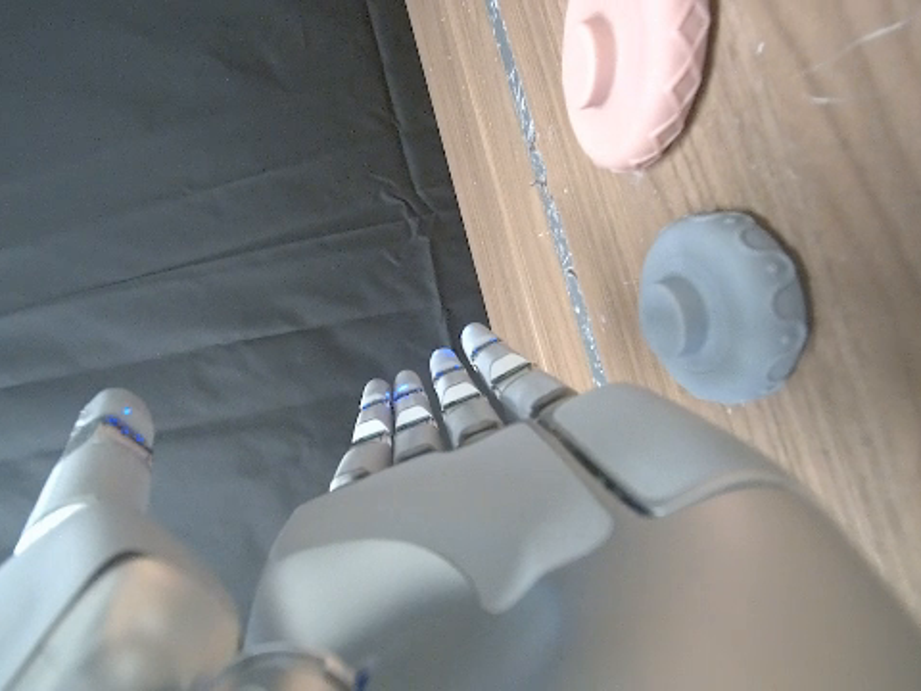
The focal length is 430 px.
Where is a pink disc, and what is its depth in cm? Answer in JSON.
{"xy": [632, 39], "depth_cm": 14.1}
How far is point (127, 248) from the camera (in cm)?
53.6
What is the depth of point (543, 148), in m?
0.27
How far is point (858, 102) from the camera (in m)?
0.10
